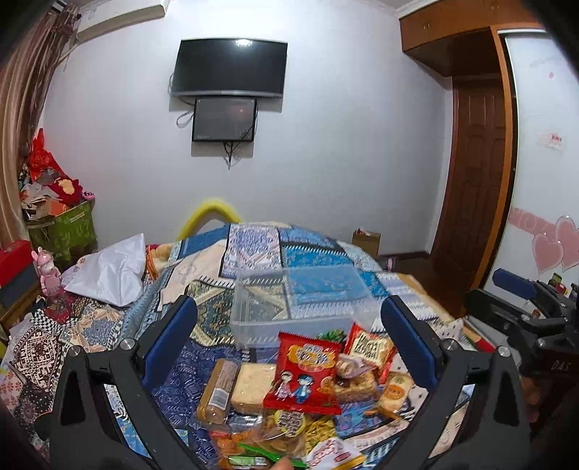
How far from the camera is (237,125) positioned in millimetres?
1228

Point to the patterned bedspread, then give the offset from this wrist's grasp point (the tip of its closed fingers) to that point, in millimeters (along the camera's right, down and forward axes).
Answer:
(108, 325), offset (-557, 248, 337)

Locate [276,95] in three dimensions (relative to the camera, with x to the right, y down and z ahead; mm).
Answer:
(-87, -876, 1221)

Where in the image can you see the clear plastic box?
[296, 300]

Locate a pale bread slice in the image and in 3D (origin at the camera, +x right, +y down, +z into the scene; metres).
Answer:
(251, 385), at (-0.051, 0.200, 0.241)

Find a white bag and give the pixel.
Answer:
(112, 271)

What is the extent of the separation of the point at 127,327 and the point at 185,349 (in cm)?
17.1

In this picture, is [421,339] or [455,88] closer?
[421,339]

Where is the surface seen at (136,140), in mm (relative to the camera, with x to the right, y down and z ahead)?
(-1032, -626, 1136)

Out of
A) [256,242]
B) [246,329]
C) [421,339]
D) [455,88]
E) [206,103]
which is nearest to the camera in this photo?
[421,339]

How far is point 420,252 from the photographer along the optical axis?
7.015 ft

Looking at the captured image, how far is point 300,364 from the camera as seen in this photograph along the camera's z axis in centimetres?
24.4

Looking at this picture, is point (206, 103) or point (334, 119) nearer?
point (206, 103)

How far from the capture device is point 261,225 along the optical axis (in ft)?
2.65

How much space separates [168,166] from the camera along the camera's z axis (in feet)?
4.17

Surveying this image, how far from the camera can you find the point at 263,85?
3.842 ft

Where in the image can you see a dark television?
(229, 68)

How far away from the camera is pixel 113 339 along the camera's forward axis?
429 mm

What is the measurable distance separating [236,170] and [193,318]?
1.42 meters

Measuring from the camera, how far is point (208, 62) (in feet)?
3.34

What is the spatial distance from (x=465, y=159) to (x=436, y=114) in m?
0.53

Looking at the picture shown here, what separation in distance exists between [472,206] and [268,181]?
70.82 inches
